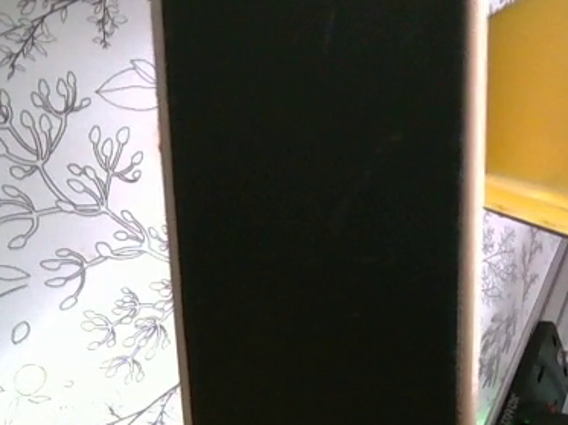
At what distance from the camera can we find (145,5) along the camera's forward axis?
0.683ft

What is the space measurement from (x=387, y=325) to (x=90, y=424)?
14.5cm

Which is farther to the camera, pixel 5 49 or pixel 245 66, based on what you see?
pixel 5 49

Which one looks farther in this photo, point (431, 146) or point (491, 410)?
point (491, 410)

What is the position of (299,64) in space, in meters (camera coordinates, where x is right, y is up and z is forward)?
(0.002, 0.016, 0.066)

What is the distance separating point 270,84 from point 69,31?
0.14 metres

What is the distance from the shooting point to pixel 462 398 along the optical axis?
0.07 metres

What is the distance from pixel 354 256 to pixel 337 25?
0.03 m

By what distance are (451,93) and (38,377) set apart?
15.4 centimetres

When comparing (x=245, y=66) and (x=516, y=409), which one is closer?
(x=245, y=66)

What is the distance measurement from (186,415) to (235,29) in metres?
0.05

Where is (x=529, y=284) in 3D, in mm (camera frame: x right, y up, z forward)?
(182, -53, 426)

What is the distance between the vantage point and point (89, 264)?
0.19m

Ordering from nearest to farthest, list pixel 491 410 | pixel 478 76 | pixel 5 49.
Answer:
pixel 478 76
pixel 5 49
pixel 491 410

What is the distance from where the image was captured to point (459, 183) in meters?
0.06

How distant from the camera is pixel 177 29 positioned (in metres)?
0.07

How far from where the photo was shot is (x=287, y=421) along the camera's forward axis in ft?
0.24

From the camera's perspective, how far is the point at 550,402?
420 millimetres

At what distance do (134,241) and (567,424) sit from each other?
0.30 m

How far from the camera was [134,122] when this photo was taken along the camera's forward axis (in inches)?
7.96

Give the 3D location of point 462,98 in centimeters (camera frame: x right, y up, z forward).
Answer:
(1.9, 1.2, 6.3)

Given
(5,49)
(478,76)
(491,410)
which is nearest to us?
(478,76)

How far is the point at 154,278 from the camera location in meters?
0.20
